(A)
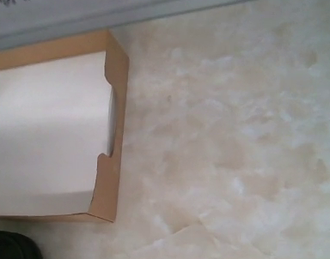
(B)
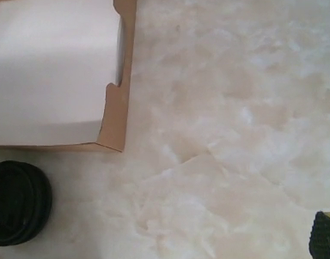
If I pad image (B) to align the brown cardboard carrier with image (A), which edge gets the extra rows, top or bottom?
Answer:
Top.
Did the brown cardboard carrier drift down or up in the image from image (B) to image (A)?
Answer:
Down.
